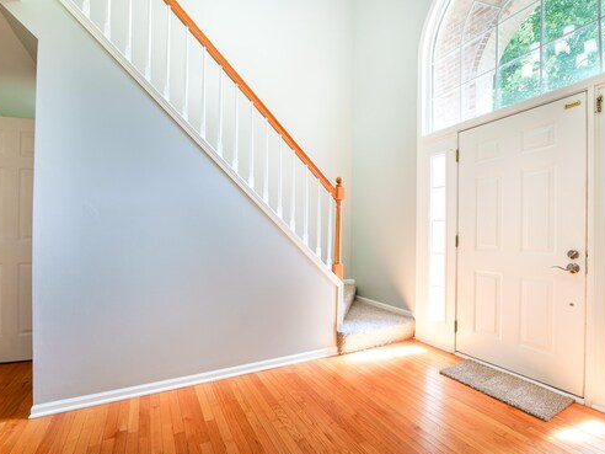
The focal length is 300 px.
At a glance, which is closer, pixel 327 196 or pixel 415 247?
pixel 415 247

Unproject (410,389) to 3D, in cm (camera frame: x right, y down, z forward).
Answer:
(81, 123, 231)

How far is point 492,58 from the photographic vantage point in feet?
9.07

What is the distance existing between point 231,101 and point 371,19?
7.18 feet

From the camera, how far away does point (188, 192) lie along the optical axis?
2.29 m

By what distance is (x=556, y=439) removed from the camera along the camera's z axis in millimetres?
1788

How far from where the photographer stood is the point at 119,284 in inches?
82.6

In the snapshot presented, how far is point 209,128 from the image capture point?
3.44 metres

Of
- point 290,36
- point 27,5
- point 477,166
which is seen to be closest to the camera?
point 27,5

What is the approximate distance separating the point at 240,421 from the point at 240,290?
2.99ft

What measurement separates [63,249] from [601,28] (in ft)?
13.0

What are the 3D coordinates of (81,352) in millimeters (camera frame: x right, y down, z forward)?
(-1479, 838, 2002)

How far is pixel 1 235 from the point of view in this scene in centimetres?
266

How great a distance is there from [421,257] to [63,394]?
322 cm

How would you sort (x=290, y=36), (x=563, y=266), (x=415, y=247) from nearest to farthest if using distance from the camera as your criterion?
(x=563, y=266), (x=415, y=247), (x=290, y=36)

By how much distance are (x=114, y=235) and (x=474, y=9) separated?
148 inches

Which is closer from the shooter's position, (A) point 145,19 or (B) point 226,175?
(B) point 226,175

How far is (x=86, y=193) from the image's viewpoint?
2010 mm

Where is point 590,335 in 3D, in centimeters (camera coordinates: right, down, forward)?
(195, 73, 208)

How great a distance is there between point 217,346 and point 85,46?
2.35 metres

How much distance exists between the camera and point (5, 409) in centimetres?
198

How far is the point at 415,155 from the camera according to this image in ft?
11.0

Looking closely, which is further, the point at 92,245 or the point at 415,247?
the point at 415,247
